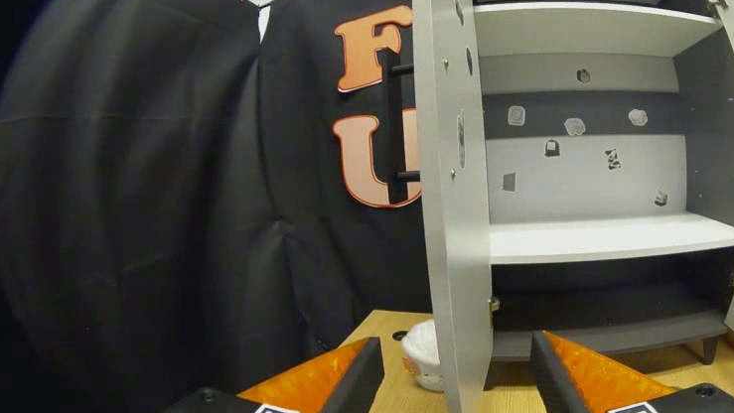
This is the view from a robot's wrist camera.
Input: What's the distance from my viewpoint to the spot at (662, 349) in m? Round it. Leave out the unit.
Output: 0.41
Input: What is the direct line distance between the spot at (414, 256) and the dark bottom shelf @ (615, 330) in m? Round it. Leave out the unit.
Output: 0.63
Input: So how far is the spot at (662, 349) from the spot at (639, 301) in m? Round it. Leave out the unit.
Output: 0.17
Input: Between the spot at (414, 256) and the dark bottom shelf @ (615, 330), which is further from where the shot was taken?
Output: spot at (414, 256)
Input: Which has the larger depth value, the spot at (524, 45) or the spot at (410, 25)?
Output: spot at (410, 25)
Input: What's the z-distance of the spot at (639, 301) from the camera in m? Round it. Leave out the unit.
Output: 0.48
Input: Quick one: depth of the spot at (653, 44) in m? Round it. Leave out the unit.
Output: 0.40
